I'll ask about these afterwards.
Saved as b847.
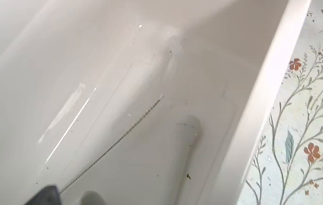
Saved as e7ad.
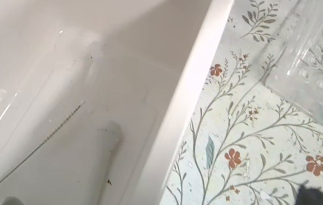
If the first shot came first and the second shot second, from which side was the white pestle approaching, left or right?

Right

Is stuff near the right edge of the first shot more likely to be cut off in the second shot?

No

